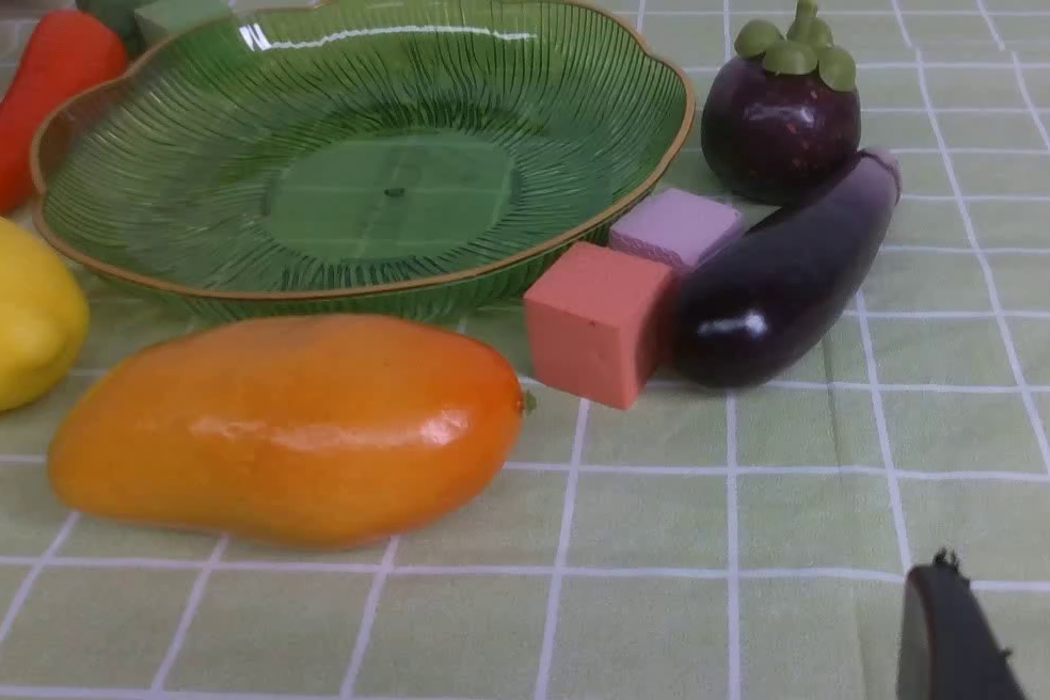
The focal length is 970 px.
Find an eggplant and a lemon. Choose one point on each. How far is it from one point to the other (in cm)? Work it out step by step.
Eggplant: at (762, 300), depth ≈ 28.9 cm
Lemon: at (28, 316), depth ≈ 28.3 cm
Gap across the image ≈ 21.5 cm
Depth gap = 28.9 - 28.3 = 0.6 cm
Total distance = √(gap across the image² + depth gap²) = √(21.5² + 0.6²) = 21.5 cm
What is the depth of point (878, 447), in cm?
29.7
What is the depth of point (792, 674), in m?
0.241
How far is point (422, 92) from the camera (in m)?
0.452
